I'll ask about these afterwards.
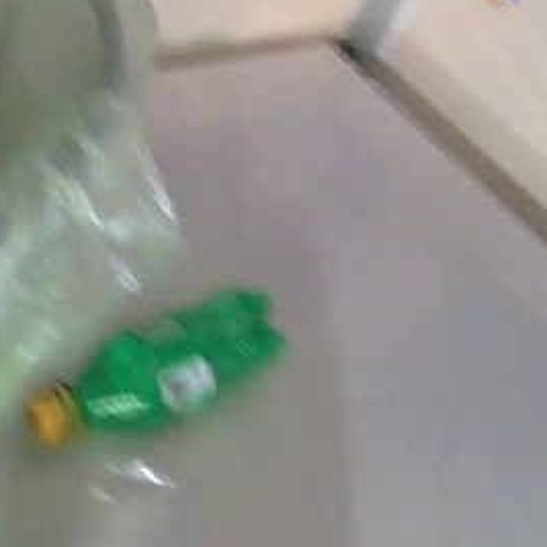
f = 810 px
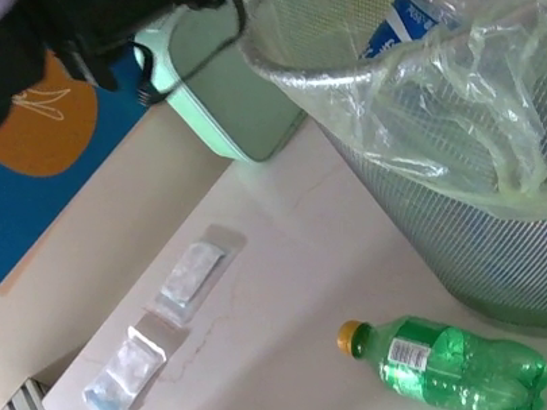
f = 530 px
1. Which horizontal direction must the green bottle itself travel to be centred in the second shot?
left
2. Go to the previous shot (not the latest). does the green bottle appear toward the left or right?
left
